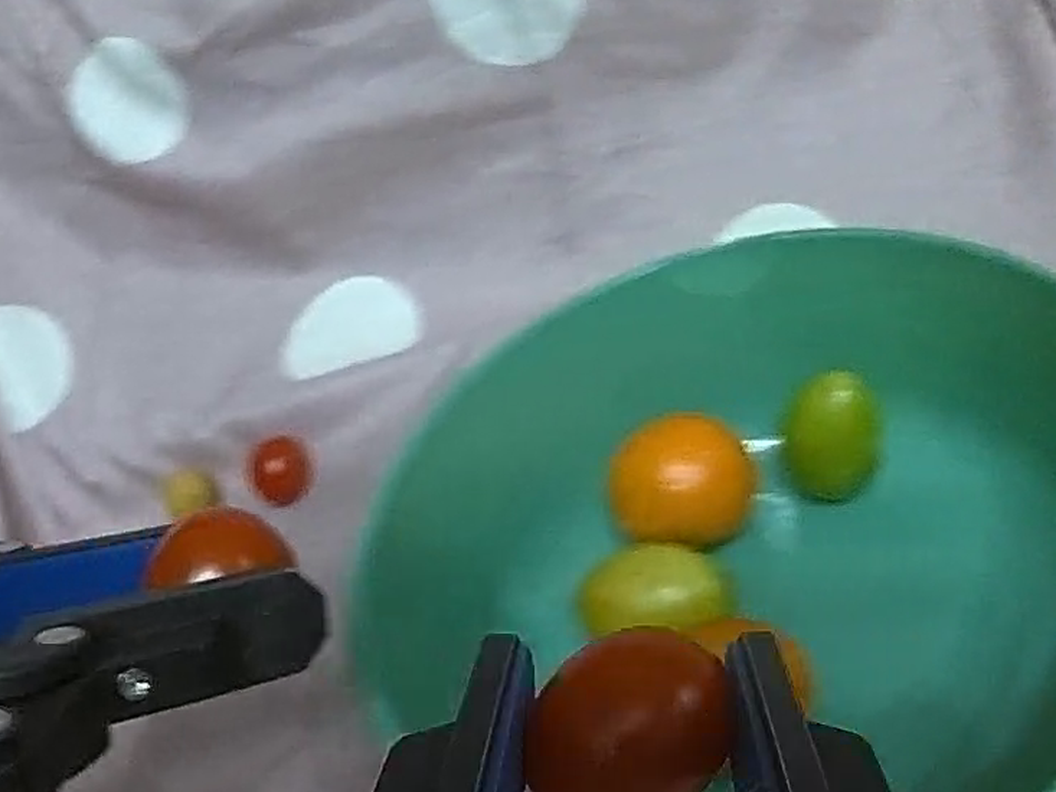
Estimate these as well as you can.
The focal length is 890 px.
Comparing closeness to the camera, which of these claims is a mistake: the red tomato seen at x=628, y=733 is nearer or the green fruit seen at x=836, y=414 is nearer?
The green fruit is nearer.
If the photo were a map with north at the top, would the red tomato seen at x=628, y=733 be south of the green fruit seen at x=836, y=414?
Yes.
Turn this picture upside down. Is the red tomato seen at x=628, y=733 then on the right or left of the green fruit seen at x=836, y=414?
Right.
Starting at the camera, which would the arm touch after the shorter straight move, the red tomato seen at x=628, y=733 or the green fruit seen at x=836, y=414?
The red tomato.
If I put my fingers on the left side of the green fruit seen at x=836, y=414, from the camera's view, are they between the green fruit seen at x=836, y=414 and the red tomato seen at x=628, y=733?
Yes.
